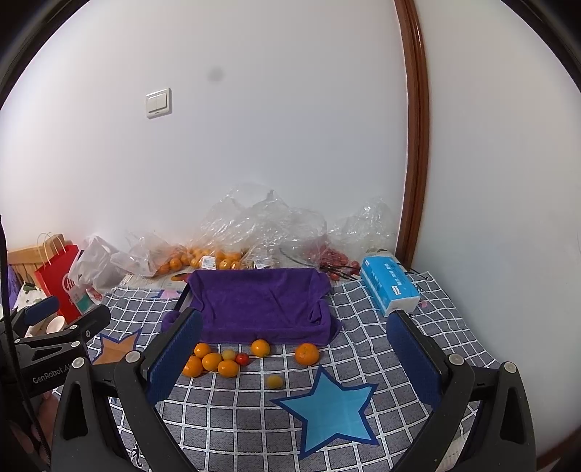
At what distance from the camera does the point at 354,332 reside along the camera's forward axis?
418mm

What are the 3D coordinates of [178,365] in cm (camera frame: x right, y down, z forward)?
(-5.0, 5.0, 7.7)

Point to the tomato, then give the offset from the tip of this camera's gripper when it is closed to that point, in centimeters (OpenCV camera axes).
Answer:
(242, 358), offset (-9.3, 16.0, 22.4)

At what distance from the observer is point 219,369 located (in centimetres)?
32.6

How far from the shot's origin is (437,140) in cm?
50.9

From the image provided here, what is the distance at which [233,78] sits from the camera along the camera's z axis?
48.4cm

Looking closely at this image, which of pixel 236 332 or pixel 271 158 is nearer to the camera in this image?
pixel 236 332

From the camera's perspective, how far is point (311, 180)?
25.43 inches

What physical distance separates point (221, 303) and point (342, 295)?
288mm

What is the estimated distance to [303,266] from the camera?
594mm

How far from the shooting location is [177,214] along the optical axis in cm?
65.0

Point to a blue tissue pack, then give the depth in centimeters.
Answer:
(390,287), 44.6 centimeters

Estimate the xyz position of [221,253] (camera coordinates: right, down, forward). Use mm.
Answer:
(-216, 17, 633)

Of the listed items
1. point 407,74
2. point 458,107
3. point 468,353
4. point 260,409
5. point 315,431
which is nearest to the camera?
point 315,431

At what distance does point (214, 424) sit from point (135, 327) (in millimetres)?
313

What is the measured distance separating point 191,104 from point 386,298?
0.72 m

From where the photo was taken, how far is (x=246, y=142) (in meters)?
0.58

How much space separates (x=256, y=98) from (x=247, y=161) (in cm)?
19.1

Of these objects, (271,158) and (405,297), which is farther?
(271,158)

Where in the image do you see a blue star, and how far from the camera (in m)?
[330,407], 0.277 m
